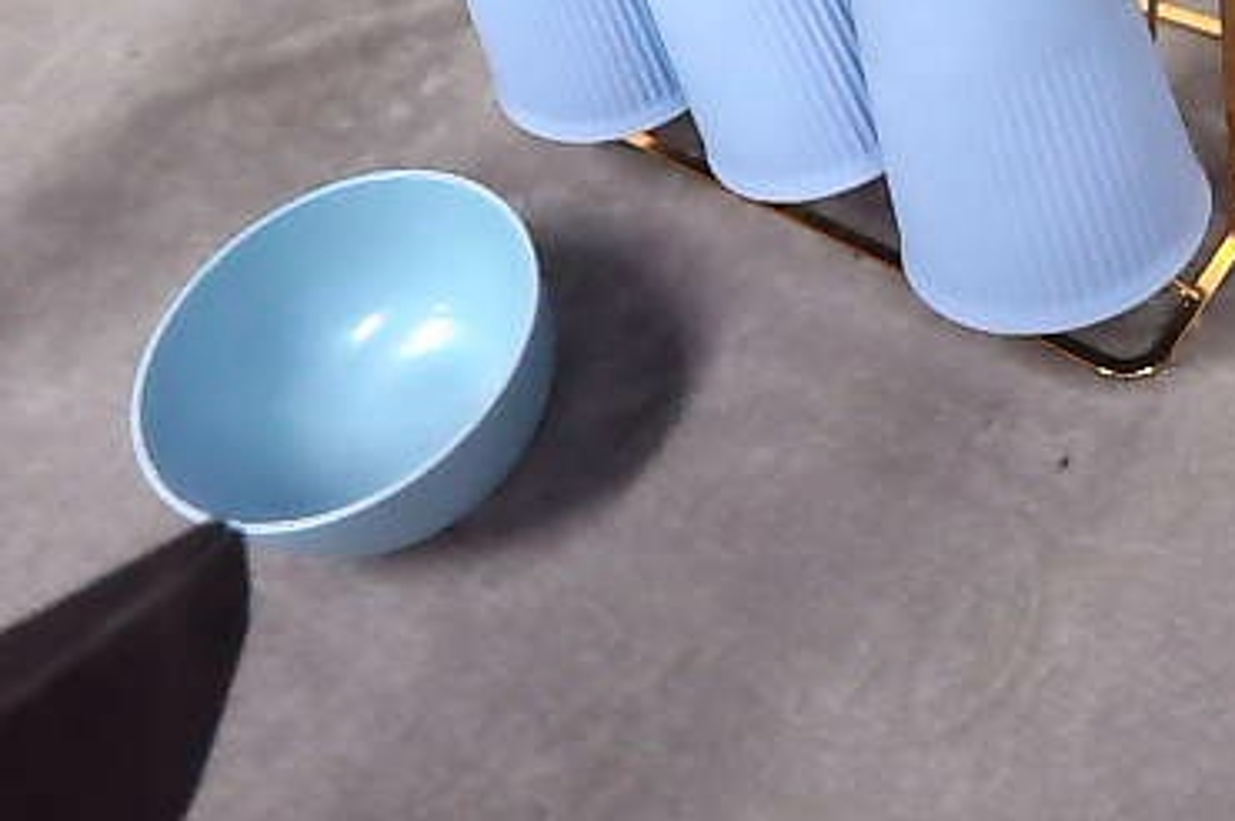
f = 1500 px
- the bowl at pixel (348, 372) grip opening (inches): 4.7
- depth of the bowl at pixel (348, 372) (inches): 18.3
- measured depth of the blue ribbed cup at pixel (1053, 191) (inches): 13.6
